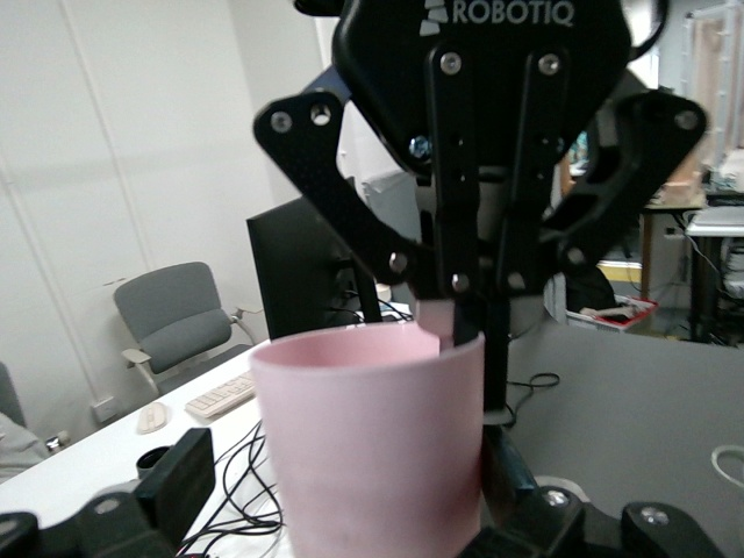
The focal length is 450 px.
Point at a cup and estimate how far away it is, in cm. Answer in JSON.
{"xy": [373, 415], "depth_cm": 11.2}
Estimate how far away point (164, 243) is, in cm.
223.5
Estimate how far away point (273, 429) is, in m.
0.124
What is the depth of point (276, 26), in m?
2.246
